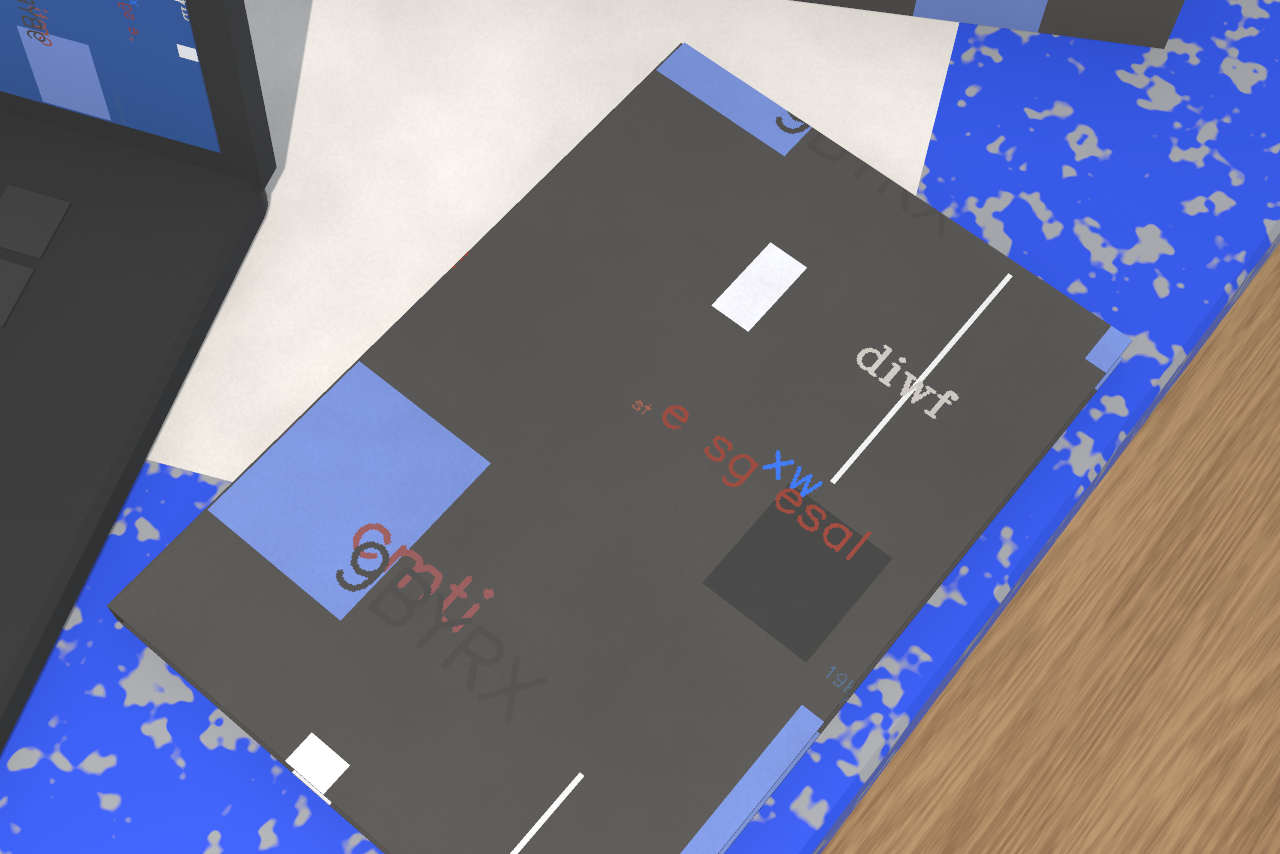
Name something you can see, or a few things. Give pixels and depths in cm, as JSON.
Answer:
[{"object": "book", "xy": [625, 491], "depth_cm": 39.5}]

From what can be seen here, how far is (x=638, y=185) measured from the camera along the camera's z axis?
0.430 metres

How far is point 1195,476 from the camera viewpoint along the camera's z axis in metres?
1.183

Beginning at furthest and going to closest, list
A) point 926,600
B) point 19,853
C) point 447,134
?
point 447,134 > point 926,600 > point 19,853

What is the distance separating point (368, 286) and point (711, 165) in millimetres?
87

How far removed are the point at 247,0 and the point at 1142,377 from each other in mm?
243

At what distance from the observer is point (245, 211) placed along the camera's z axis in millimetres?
424

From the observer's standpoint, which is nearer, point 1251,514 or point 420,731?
point 420,731

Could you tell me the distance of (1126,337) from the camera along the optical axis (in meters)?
0.413

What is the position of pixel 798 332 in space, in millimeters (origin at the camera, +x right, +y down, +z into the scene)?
(36, -22, 412)

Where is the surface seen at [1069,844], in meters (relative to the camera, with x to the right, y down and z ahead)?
(0.256, 0.249, 1.076)

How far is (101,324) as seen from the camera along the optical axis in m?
0.409

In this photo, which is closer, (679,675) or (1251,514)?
(679,675)

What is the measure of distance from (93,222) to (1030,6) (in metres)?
0.235

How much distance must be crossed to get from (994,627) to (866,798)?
0.457ft

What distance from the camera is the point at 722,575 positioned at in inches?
15.20

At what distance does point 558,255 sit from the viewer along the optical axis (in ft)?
1.381

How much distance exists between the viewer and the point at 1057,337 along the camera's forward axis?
41.2 centimetres
